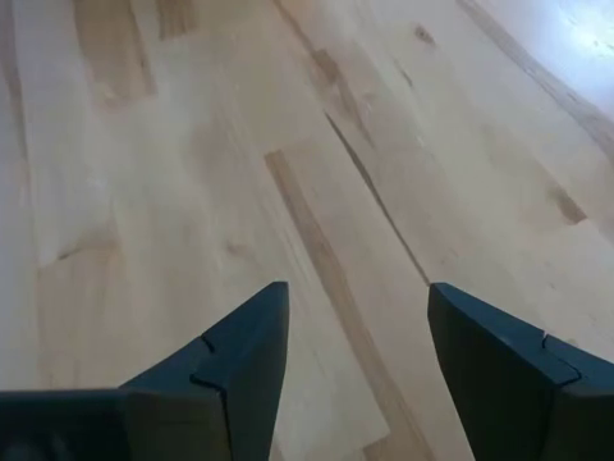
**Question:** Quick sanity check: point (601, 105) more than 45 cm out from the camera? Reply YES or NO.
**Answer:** NO

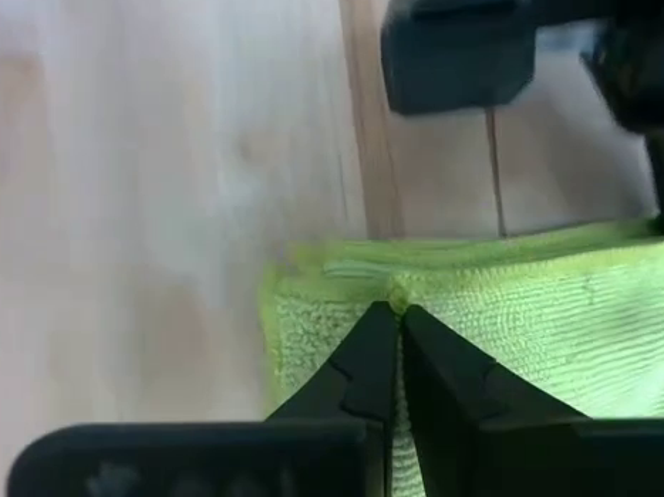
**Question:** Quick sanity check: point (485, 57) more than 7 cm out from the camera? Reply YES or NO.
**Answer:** YES

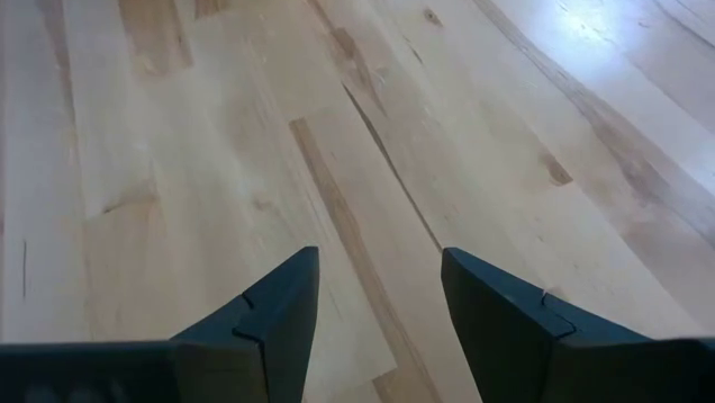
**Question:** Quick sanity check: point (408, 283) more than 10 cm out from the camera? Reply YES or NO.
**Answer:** YES

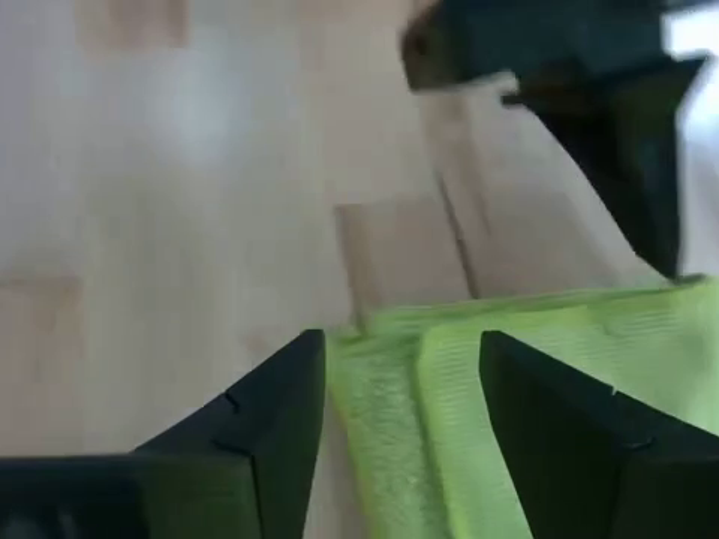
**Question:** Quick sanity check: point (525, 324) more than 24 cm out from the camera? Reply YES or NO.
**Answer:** NO

